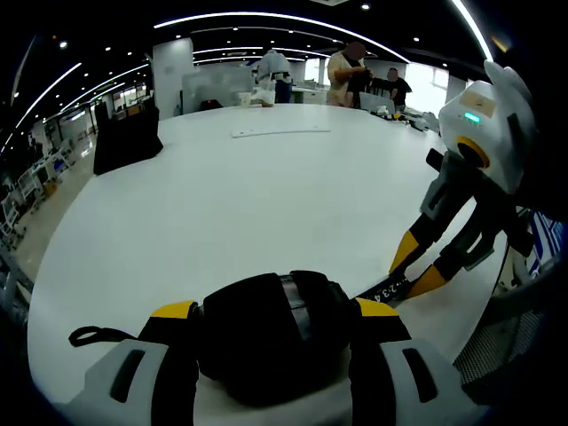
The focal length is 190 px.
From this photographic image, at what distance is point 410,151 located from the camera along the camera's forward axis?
19.83 inches

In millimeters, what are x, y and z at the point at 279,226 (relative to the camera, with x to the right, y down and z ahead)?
(-1, 14, 218)

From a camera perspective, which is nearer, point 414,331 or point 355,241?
point 414,331

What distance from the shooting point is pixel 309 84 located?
4.035 meters

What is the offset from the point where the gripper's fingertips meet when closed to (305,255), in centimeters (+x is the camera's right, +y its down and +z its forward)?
(2.3, -1.7, 7.3)

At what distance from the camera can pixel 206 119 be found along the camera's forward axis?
66.6cm

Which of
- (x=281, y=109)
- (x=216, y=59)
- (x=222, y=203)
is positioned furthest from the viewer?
(x=216, y=59)

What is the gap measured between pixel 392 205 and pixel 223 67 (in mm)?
1168

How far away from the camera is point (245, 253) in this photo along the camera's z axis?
18.7cm

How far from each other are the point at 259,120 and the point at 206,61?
20.483ft

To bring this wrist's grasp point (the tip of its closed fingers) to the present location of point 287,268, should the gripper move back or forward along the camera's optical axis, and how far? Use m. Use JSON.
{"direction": "forward", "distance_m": 0.060}

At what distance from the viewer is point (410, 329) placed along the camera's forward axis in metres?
0.118

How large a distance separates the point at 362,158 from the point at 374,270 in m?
0.301

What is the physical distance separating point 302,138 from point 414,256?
0.410 meters

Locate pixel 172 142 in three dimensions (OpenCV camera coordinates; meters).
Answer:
(-0.314, -0.211, 0.457)

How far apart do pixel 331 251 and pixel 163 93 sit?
5.109m

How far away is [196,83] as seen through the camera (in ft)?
2.759

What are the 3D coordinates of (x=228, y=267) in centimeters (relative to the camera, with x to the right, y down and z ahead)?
(-5.0, 5.1, 17.2)

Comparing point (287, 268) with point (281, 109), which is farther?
point (281, 109)

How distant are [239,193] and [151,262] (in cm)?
15.4

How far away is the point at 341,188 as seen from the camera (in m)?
0.285

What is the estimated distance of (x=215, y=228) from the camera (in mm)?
211

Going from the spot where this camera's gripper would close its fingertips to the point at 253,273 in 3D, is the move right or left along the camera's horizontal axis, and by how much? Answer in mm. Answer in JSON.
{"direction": "left", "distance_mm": 28}

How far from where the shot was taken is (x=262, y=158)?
1.172 ft

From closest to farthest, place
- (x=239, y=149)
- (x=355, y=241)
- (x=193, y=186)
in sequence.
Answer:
(x=355, y=241)
(x=193, y=186)
(x=239, y=149)

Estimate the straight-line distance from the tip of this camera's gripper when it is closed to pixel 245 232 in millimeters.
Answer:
109
